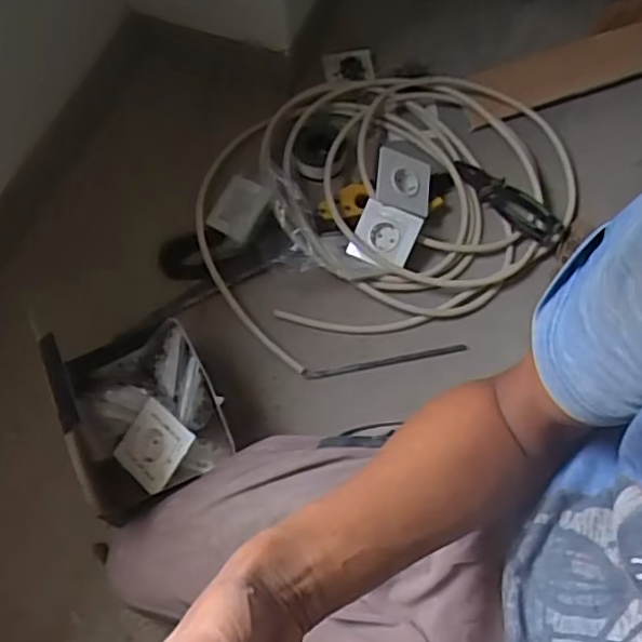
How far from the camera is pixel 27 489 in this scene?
90.2 cm

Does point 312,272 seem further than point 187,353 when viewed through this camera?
Yes

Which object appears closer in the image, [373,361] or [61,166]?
[373,361]

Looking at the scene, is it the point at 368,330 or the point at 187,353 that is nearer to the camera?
the point at 187,353

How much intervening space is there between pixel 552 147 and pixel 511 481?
768 mm

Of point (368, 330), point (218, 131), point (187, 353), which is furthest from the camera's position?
point (218, 131)

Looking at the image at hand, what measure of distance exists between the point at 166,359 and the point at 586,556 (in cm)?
57.8

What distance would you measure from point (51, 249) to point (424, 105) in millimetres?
763

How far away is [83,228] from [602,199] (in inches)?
36.37

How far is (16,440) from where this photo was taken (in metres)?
0.896

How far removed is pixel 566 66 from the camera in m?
1.102

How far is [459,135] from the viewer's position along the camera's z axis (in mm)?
1060

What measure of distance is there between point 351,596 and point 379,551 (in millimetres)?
29

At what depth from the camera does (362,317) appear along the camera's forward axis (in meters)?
0.927

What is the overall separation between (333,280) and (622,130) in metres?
0.546

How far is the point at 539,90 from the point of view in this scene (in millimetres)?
1080

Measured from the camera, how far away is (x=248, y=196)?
3.167 ft

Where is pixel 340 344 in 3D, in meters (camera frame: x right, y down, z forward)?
(0.028, 0.033, 0.924)

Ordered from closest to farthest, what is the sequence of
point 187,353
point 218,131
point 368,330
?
point 187,353 → point 368,330 → point 218,131

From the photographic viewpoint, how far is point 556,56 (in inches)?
43.52

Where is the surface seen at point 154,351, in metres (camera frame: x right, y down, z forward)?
(-0.215, 0.040, 0.843)

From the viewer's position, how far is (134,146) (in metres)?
1.050

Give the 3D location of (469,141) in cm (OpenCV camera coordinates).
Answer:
(23.9, -29.0, 105.4)
